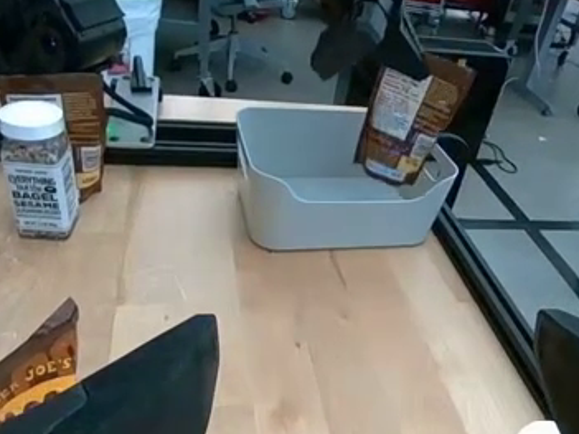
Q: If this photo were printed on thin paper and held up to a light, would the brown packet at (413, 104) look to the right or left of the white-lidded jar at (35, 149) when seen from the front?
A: Right
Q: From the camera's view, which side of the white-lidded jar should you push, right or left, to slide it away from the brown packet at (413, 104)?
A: Right
